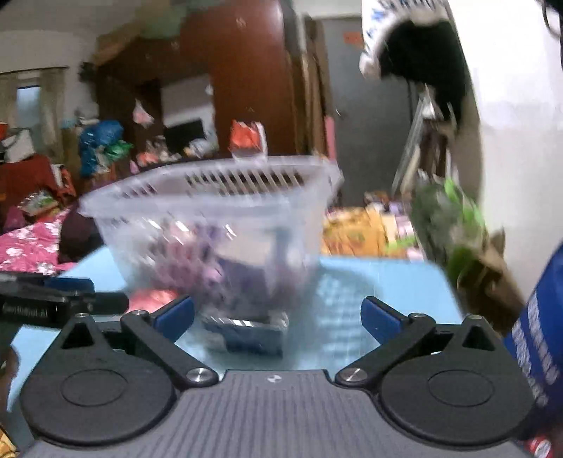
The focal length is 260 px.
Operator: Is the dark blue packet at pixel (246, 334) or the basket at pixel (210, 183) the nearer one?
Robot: the dark blue packet
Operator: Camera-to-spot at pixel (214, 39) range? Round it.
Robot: around 1.9m
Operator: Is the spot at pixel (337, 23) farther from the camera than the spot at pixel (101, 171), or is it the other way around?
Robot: the spot at pixel (101, 171)
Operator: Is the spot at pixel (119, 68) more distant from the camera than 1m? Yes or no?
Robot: yes
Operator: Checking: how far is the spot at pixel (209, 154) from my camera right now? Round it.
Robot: around 2.5m
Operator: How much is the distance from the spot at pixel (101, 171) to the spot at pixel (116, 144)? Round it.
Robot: around 0.4m
